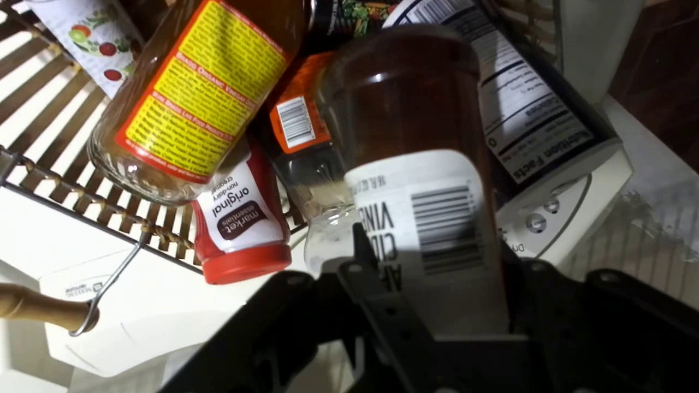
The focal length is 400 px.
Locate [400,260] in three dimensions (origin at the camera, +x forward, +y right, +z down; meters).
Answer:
(0.127, 0.016, 0.020)

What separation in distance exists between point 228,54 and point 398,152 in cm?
13.0

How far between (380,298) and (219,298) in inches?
14.16

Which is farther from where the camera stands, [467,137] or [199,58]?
[199,58]

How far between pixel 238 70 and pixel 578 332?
0.195 metres

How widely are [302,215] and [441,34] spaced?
0.219 metres

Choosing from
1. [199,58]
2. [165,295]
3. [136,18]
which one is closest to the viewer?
[199,58]

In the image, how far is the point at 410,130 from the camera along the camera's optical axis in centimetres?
12.7

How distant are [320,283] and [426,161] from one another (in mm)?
51

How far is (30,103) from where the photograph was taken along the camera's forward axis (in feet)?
0.836

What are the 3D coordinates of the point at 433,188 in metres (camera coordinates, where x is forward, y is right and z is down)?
(0.126, 0.026, -0.003)

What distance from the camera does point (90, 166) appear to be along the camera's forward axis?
276 millimetres

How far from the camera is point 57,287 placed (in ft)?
1.411

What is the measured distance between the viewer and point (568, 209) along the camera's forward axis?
439 millimetres

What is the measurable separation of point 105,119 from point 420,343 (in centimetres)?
21.2

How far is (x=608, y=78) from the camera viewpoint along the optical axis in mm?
442

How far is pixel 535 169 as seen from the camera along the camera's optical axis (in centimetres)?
19.6

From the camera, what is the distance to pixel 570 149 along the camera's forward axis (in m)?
0.194

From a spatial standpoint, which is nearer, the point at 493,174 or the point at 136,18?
the point at 493,174

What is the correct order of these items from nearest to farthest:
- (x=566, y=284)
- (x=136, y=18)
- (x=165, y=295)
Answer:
(x=566, y=284), (x=136, y=18), (x=165, y=295)

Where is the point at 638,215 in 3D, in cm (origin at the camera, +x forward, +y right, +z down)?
(74.2, 53.1, 3.1)

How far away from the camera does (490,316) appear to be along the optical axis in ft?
0.418

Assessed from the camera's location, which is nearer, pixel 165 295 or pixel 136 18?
pixel 136 18
